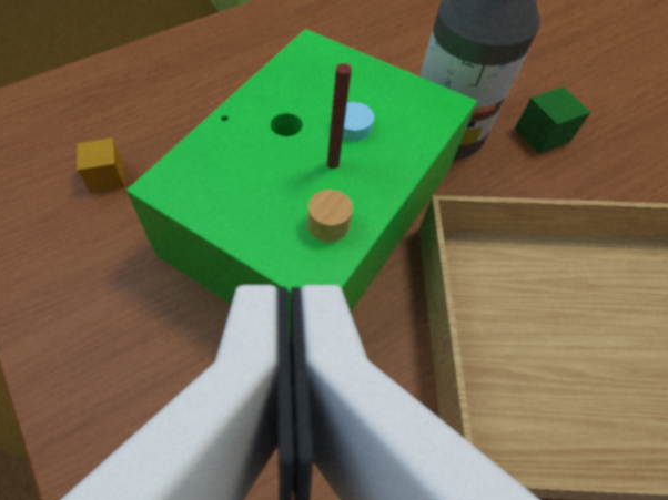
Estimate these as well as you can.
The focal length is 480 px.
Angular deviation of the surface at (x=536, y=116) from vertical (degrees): 0
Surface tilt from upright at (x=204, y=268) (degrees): 0
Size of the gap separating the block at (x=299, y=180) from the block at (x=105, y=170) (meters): 0.06
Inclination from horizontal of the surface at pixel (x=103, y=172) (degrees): 90
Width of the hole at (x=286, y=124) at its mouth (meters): 0.02
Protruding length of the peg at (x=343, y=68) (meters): 0.06
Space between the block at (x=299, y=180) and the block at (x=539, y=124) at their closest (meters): 0.07
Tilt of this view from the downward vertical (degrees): 33
